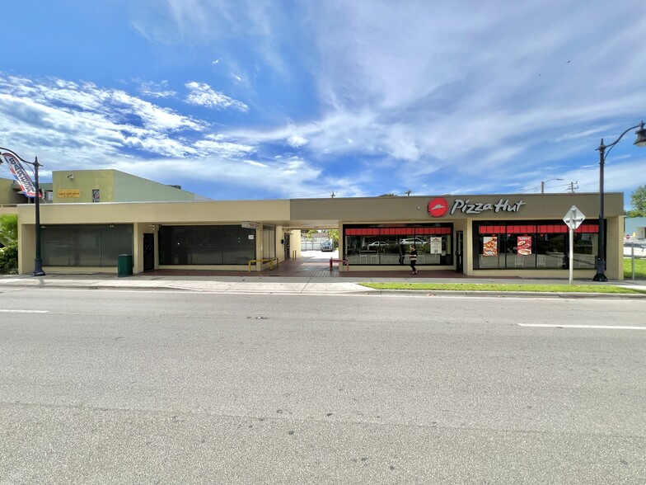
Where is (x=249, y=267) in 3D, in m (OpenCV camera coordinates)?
(-3.92, 1.33, 17.36)

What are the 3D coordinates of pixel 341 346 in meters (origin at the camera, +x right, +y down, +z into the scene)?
(0.32, 1.81, 5.73)

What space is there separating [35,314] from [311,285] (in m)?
8.49

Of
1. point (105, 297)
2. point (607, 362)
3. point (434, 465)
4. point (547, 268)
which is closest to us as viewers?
point (434, 465)

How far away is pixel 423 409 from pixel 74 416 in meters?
3.67

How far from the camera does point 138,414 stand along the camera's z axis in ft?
11.3

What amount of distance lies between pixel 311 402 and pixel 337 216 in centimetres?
1286

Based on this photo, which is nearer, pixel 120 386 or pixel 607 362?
pixel 120 386

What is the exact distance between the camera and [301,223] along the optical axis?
22438 millimetres

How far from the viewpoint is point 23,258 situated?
58.7 feet

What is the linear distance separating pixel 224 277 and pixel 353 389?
12833mm

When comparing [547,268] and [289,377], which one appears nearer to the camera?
[289,377]

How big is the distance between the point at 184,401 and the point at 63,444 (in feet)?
3.59

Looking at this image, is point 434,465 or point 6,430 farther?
point 6,430

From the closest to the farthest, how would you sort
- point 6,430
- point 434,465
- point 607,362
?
point 434,465, point 6,430, point 607,362

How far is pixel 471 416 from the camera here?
340 centimetres

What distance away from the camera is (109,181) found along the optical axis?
33.3 metres

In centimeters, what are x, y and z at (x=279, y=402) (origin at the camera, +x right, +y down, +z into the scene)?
(-49, 182, 372)

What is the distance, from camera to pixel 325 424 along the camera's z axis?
3270 mm

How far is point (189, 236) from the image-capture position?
18641mm

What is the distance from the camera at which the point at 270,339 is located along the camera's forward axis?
6.09m

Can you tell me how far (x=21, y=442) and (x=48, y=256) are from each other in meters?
19.6

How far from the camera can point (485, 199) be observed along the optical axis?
15391 millimetres
